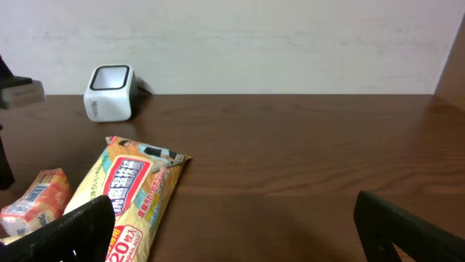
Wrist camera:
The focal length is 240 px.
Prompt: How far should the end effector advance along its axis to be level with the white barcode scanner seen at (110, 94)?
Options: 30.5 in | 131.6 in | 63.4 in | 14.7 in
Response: 14.7 in

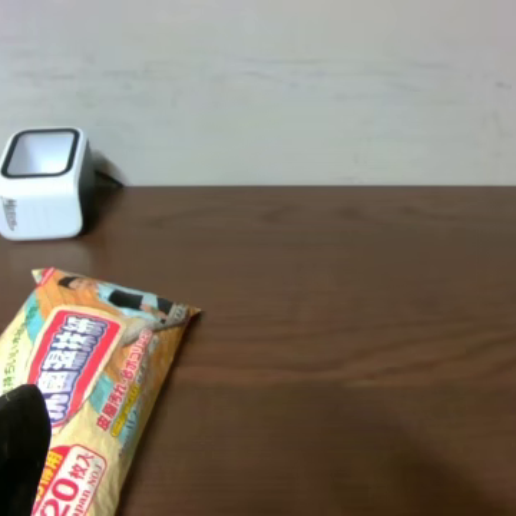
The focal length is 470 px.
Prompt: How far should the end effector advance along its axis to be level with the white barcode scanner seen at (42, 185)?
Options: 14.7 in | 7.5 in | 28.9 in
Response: 14.7 in

